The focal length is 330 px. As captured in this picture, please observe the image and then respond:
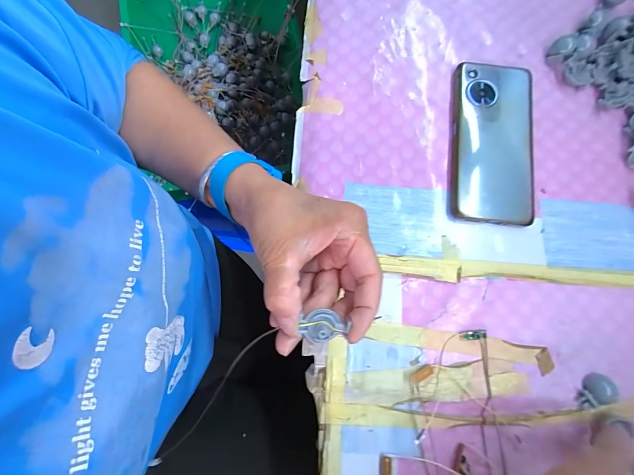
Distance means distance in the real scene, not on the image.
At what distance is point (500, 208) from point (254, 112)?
50.7 cm

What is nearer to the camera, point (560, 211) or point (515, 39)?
point (560, 211)

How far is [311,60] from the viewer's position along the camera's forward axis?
35.6cm

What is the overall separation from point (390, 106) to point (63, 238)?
0.300 metres

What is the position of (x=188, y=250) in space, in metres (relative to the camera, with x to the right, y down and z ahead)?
(-0.108, 0.011, 0.277)

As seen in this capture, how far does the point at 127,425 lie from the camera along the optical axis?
0.226 meters

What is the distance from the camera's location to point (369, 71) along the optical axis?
346 millimetres

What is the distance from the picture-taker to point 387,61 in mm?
348

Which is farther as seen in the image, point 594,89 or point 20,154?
point 594,89

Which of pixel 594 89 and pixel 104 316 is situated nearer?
pixel 104 316

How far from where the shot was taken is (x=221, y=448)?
0.389 metres

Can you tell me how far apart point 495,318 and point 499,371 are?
1.75 inches

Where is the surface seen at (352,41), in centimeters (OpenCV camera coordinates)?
(3.8, -21.0, 35.4)

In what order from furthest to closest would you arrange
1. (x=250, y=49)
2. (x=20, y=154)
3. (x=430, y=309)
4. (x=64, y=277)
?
1. (x=250, y=49)
2. (x=430, y=309)
3. (x=64, y=277)
4. (x=20, y=154)

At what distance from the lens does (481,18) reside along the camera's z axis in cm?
36.6

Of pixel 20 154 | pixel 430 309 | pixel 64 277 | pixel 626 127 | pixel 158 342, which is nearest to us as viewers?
pixel 20 154

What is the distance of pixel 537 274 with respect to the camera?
0.305m

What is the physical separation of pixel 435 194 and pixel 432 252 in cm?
5.8

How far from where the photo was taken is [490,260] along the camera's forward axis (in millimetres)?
308

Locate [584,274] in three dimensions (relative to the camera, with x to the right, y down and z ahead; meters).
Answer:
(0.247, 0.034, 0.305)

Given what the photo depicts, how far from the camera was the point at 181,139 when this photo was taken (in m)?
0.302

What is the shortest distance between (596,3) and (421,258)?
0.349m

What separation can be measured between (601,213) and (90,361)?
1.457ft
